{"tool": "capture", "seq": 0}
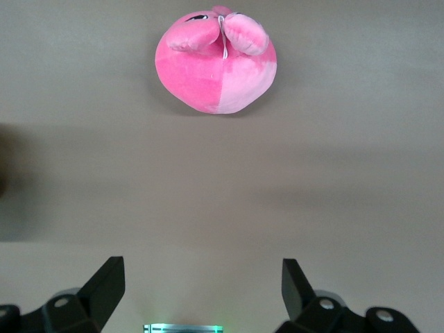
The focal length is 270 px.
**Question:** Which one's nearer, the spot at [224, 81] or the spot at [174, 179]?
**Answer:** spot at [224, 81]

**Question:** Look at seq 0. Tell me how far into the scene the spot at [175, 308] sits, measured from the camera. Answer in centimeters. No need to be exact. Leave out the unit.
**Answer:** 65

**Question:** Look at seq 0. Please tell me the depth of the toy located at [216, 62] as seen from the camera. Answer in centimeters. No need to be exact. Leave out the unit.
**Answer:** 34

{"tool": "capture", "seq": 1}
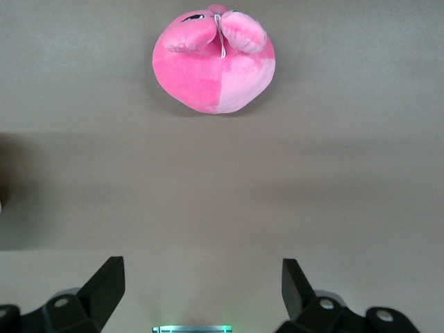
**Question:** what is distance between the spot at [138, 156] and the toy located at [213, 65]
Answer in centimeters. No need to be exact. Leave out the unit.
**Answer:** 27

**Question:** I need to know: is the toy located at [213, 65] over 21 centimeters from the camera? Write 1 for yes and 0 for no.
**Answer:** 1

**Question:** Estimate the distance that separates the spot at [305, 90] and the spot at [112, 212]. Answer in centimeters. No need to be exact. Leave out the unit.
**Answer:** 46

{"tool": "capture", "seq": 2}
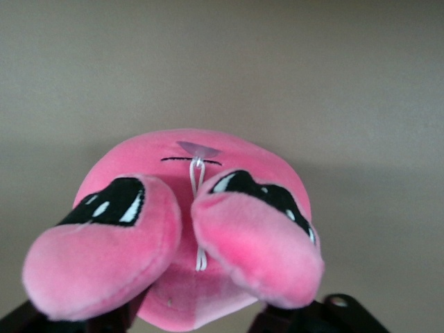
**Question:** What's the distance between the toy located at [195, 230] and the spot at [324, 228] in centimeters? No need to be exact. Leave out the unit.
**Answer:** 22

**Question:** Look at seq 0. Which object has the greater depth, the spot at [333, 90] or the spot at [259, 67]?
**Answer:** spot at [333, 90]

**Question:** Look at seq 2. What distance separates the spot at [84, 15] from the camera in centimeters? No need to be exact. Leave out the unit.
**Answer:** 26

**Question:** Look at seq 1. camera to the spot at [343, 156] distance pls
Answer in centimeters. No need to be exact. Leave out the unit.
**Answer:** 54

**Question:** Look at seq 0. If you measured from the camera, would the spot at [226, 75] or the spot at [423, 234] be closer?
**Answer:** spot at [226, 75]

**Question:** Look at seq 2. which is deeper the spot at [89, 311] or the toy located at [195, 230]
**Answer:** toy located at [195, 230]

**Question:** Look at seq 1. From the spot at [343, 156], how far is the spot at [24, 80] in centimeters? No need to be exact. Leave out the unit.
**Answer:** 62

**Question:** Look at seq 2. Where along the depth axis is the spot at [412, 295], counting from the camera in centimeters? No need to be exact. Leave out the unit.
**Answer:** 31

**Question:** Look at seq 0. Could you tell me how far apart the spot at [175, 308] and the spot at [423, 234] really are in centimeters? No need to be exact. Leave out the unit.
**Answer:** 60

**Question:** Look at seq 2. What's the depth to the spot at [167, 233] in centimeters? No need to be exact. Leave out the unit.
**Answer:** 11

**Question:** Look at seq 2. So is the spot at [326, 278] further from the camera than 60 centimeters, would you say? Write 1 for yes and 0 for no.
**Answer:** 0

